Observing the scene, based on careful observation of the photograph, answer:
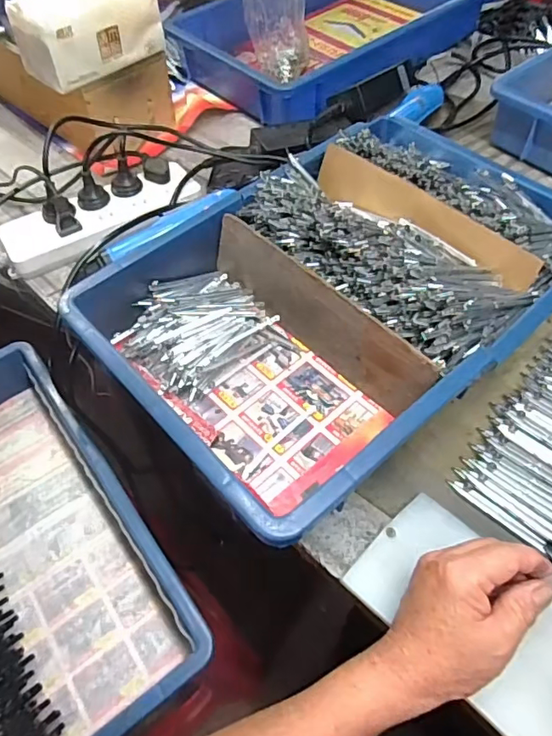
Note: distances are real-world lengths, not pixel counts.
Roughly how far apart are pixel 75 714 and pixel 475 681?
1.181 ft

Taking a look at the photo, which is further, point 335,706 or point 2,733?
point 2,733

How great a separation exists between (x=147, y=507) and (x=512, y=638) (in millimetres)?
607

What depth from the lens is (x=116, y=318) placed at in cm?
49.7

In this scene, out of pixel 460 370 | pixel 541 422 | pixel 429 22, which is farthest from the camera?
pixel 429 22

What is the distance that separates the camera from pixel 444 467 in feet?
1.440

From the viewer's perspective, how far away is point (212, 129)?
729 millimetres

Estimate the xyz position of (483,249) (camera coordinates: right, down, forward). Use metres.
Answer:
(0.184, -0.107, 0.481)

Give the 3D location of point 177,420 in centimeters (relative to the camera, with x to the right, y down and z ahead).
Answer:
(-7.1, 3.8, 38.1)

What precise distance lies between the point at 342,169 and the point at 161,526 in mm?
581

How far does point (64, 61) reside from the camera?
22.37 inches

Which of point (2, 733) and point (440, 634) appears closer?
point (440, 634)

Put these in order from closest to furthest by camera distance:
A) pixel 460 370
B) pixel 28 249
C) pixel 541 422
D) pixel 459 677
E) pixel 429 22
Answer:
1. pixel 459 677
2. pixel 460 370
3. pixel 541 422
4. pixel 28 249
5. pixel 429 22

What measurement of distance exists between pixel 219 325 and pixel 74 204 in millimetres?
244

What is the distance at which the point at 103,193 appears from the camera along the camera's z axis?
1.938 feet

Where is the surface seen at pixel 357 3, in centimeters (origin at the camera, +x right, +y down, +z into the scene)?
(13.8, -62.6, 90.4)

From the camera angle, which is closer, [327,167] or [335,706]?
[335,706]

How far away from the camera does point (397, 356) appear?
42.6 cm

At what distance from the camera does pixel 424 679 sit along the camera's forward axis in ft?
0.989

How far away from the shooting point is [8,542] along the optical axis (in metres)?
0.560

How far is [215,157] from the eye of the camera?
61.4cm

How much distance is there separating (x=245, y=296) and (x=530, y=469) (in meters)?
0.287

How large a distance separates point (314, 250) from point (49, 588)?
42.8cm
